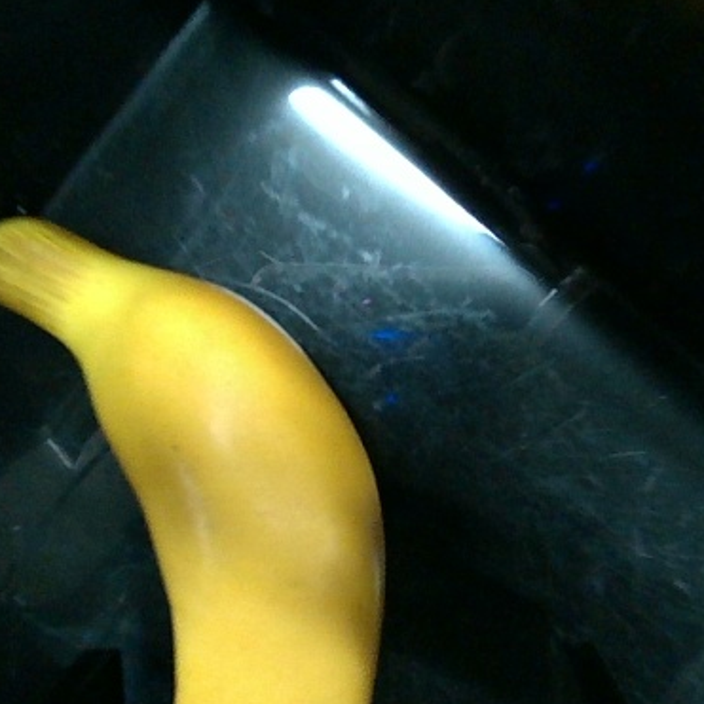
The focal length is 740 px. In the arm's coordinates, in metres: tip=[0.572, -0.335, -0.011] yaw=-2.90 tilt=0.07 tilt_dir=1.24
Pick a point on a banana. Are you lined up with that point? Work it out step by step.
Banana: at (251, 547)
Where the gripper would land: (344, 662)
Offset right in the image: about -0.009 m
Offset up in the image: about 0.044 m
Image right, in the arm's axes = (cos(yaw), sin(yaw)) = (cos(-2.90), sin(-2.90)) = (-0.971, -0.239)
Image up, in the arm's axes = (-sin(yaw), cos(yaw)) = (0.239, -0.971)
Move = offset right * image right + offset up * image up = -0.009 * (-0.971, -0.239) + 0.044 * (0.239, -0.971) = (0.019, -0.041) m
New position = tip + move = (0.572, -0.335) + (0.019, -0.041) = (0.591, -0.376) m
Length of the move = sqrt(0.019^2 + (-0.041)^2) = 0.045 m
Lined up (within 0.02 m)? 0.045 >= 0.02, so no
